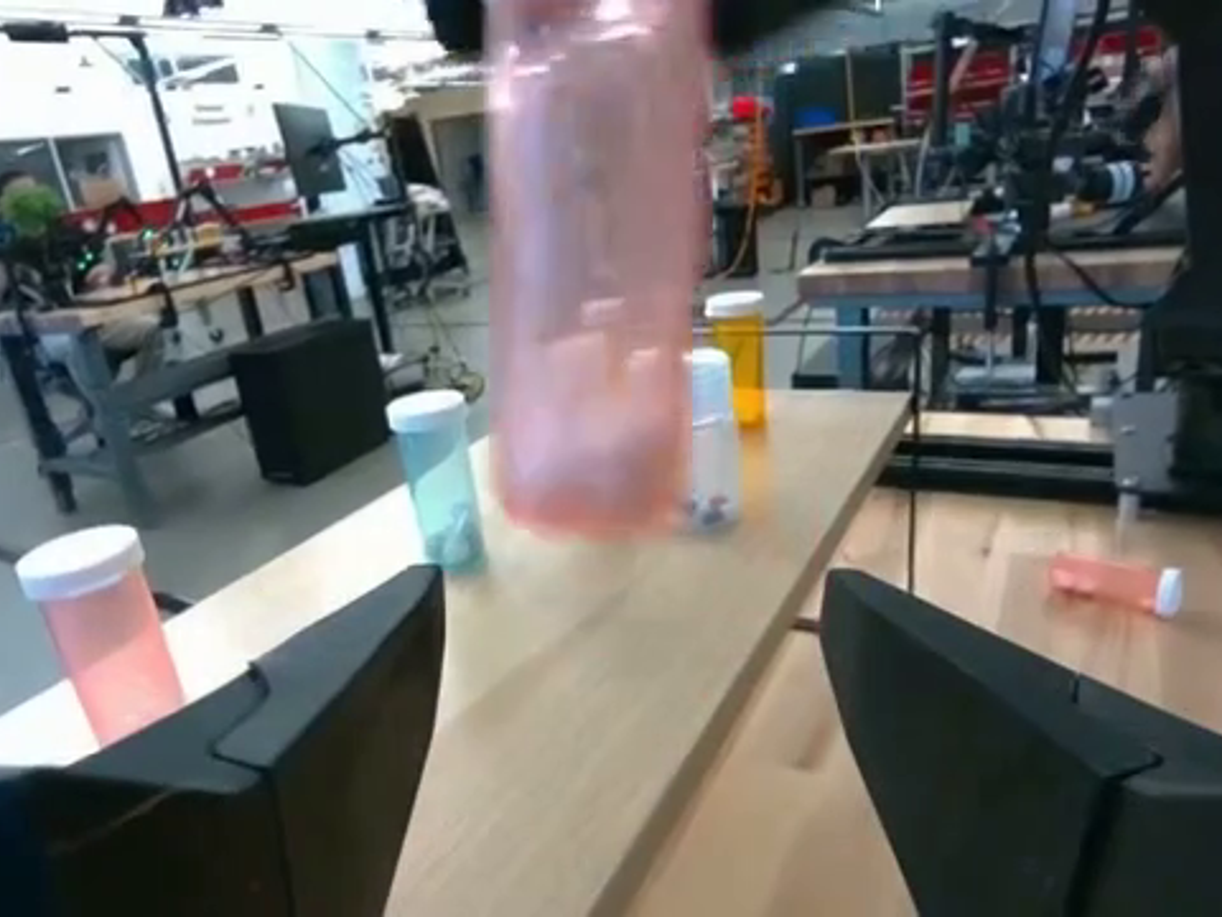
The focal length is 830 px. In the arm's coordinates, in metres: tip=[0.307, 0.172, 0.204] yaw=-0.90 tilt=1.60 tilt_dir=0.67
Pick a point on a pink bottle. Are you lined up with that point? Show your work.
Pink bottle: at (80, 574)
Going straight down, the gripper lands: below the picture
Error right in the picture ≈ -0.130 m
Error up in the picture ≈ 0.075 m
Picture right, in the arm's axes = (cos(yaw), sin(yaw)) = (cos(-0.90), sin(-0.90)) = (0.622, -0.783)
Picture up, in the arm's axes = (-sin(yaw), cos(yaw)) = (0.783, 0.622)
Move = error right · picture right + error up · picture up = -0.130 · (0.622, -0.783) + 0.075 · (0.783, 0.622) = (-0.022, 0.148) m
Target = tip + move = (0.307, 0.172) + (-0.022, 0.148) = (0.285, 0.320) m
Length of the move = √((-0.022)² + 0.148²) = 0.150 m
Lined up (within 0.02 m)? 0.150 ≥ 0.02, so no
